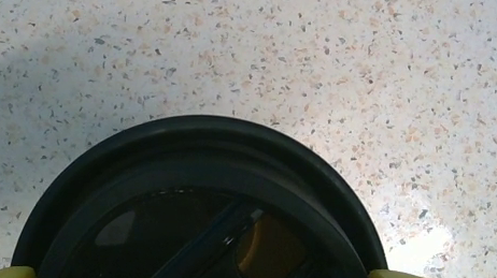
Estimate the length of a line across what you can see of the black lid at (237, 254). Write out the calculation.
Physical span ≈ 8.5 cm
Edges: (14, 256), (383, 254)
Span in pixels = √((383 − 14)² + (256 − 254)²) = 369 px
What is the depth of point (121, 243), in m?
0.087
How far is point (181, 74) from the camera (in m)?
0.209
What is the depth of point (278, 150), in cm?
9.4
